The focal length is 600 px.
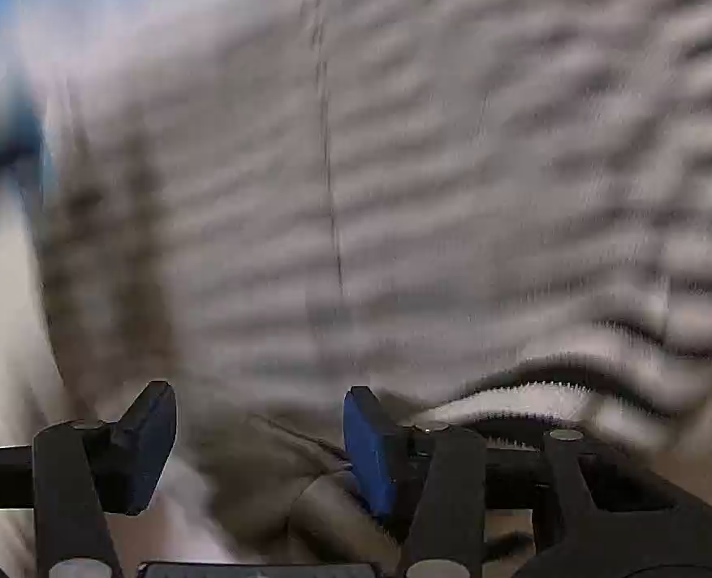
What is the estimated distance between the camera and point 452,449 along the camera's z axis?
9.4 cm

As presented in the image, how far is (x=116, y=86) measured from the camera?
1.144 feet

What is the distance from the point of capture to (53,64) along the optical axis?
1.349 ft

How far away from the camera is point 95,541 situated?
61 millimetres

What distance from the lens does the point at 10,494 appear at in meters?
0.076

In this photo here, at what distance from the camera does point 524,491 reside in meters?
0.087

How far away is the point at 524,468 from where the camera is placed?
89mm

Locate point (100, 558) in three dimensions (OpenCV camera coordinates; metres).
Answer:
(-0.027, 0.030, 0.058)

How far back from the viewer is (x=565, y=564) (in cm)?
6.0

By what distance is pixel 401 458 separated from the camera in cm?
9.8
